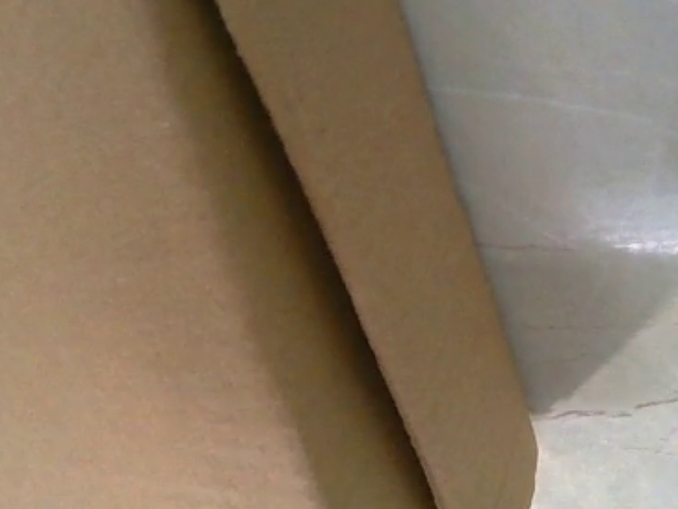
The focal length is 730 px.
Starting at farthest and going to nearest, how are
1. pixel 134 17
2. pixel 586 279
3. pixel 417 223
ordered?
pixel 586 279 > pixel 417 223 > pixel 134 17

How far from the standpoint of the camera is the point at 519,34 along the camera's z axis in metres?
0.107

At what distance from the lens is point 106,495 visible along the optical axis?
13.3 centimetres

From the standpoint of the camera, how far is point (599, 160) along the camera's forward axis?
11.2 cm

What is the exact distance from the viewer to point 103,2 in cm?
8.3

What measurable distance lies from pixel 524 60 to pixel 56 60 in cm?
6.5

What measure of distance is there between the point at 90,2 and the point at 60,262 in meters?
0.041

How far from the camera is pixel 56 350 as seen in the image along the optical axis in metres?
0.119

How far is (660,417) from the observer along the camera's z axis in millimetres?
135

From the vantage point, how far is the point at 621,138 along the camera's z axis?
10.8cm

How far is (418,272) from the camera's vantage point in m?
0.101

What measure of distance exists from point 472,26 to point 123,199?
0.186ft

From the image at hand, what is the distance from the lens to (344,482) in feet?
0.331

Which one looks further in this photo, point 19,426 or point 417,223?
point 19,426

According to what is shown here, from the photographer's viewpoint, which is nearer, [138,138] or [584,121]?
[138,138]

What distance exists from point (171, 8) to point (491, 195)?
0.065 m

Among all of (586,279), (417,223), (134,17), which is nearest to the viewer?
(134,17)

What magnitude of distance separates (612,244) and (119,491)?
0.096 meters

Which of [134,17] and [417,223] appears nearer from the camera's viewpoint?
[134,17]

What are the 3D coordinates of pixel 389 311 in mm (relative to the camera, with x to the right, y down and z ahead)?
(6, 7, 93)

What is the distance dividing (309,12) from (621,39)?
0.045 m

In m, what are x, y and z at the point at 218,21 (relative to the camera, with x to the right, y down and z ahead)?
(-0.013, -0.026, 0.083)

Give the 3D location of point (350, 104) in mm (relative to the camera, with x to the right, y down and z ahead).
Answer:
(1, -18, 91)
